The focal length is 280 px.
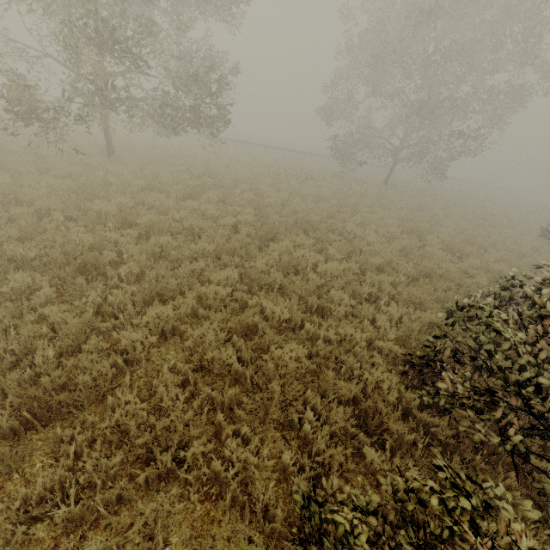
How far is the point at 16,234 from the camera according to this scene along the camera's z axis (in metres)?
6.49

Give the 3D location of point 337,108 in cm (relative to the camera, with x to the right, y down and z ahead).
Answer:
(544, -1452, 2402)

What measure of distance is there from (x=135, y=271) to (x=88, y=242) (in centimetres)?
213

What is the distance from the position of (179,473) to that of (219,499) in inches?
22.8

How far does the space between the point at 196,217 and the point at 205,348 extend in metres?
5.61

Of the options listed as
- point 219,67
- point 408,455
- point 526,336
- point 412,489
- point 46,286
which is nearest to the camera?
point 412,489

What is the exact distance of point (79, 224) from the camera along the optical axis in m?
7.82

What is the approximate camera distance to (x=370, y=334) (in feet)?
18.5

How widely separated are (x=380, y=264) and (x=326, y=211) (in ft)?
18.1

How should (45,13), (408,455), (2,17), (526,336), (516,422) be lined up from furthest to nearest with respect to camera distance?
(2,17) > (45,13) > (408,455) > (526,336) > (516,422)

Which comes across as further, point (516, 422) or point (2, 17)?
point (2, 17)

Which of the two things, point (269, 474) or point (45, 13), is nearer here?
point (269, 474)

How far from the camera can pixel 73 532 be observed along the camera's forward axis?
2.64 m

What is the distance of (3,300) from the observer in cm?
491

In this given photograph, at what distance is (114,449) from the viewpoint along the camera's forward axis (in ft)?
10.1

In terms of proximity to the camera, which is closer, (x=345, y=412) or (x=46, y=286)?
(x=345, y=412)

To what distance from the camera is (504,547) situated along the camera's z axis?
1233mm

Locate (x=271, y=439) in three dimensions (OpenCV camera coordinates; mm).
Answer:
(-41, 2227, 3721)

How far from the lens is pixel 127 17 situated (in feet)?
34.6

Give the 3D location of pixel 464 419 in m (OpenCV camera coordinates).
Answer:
(2.73, 2.09, 3.96)

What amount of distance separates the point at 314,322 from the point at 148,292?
3.47m

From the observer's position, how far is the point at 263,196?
14.6 m

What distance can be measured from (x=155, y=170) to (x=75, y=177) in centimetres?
483
